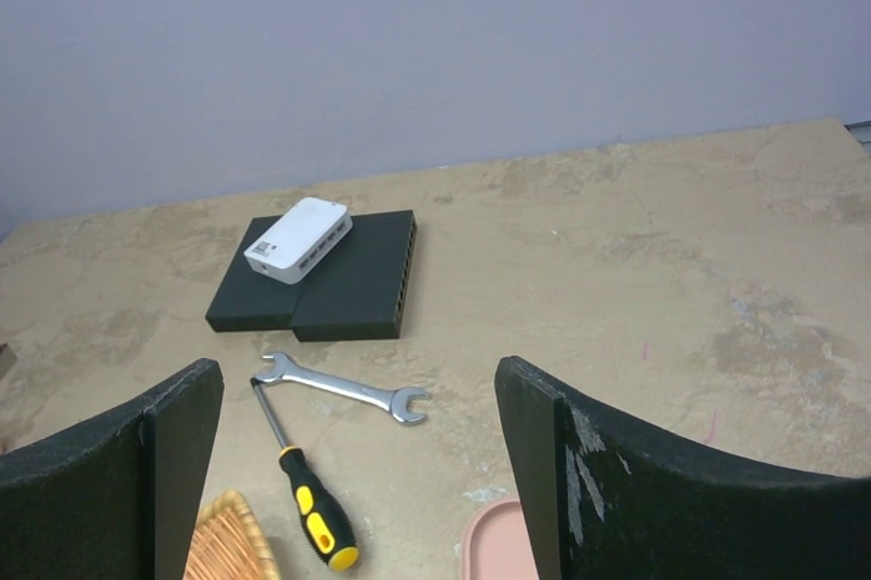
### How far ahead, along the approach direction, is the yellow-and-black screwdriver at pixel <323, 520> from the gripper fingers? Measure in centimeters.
5.2 cm

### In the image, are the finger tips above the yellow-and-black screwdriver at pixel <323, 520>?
yes

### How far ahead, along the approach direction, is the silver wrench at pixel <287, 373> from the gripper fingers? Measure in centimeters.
20.0 cm

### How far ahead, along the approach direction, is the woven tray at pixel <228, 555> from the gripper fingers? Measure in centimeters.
3.6 cm

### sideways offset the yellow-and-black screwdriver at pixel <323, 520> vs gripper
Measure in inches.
left by 1.0 in

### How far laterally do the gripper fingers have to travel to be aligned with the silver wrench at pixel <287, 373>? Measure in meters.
left by 0.069 m

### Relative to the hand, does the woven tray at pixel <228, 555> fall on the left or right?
left

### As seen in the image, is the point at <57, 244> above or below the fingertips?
above

